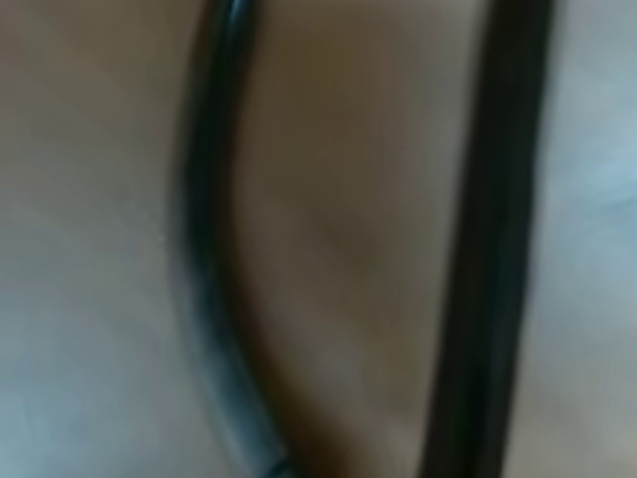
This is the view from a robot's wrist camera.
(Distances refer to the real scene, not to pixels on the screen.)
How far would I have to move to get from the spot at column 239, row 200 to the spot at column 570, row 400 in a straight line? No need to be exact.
5 centimetres
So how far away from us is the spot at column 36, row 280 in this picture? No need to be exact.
11 centimetres
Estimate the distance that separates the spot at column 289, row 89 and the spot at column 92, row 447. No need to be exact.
5 centimetres
